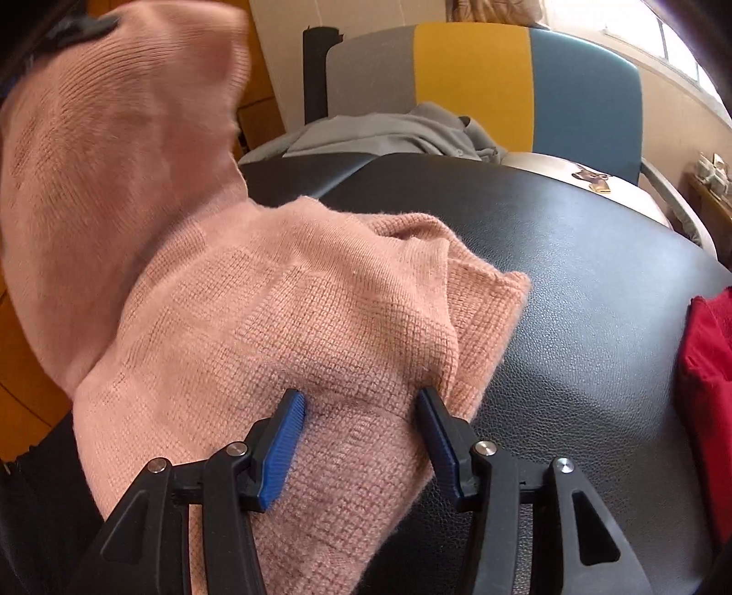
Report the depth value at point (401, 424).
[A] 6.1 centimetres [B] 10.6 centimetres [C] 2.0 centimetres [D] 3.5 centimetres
[B] 10.6 centimetres

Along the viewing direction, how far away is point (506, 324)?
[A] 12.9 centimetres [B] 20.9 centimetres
[A] 12.9 centimetres

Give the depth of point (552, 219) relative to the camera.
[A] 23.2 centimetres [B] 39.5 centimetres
[A] 23.2 centimetres

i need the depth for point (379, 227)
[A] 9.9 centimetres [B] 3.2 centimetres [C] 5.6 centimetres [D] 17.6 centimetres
[D] 17.6 centimetres

